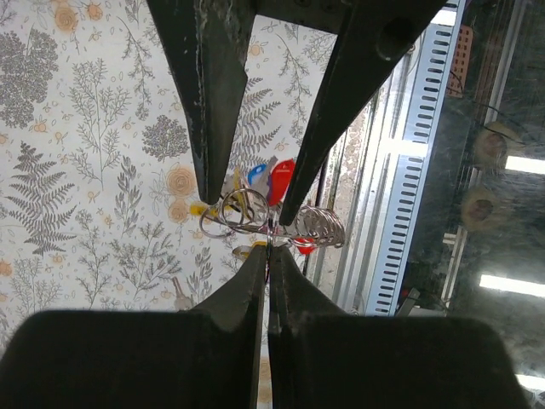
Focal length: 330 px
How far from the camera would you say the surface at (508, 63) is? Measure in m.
0.405 m.
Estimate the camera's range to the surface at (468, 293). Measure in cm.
44.8 cm.
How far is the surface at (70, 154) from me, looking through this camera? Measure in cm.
44.1 cm.
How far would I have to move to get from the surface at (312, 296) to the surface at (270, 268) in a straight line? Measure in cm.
2.8 cm.
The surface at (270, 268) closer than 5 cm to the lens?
No.
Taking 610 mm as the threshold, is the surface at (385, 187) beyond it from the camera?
No.
